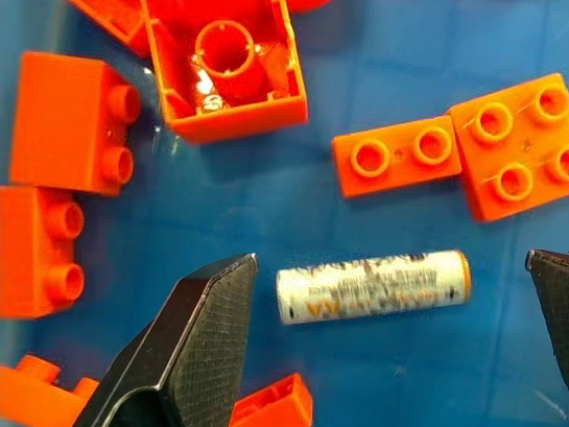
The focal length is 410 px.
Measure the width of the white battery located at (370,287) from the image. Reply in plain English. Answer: The width across the white battery located at (370,287) works out to 14 mm.
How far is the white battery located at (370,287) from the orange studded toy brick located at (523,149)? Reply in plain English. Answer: The distance of the white battery located at (370,287) from the orange studded toy brick located at (523,149) is about 54 mm.
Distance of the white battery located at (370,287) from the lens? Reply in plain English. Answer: The distance from the camera to the white battery located at (370,287) is 106 mm.
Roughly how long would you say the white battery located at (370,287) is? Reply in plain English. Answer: At its longest, the white battery located at (370,287) measures roughly 50 mm.
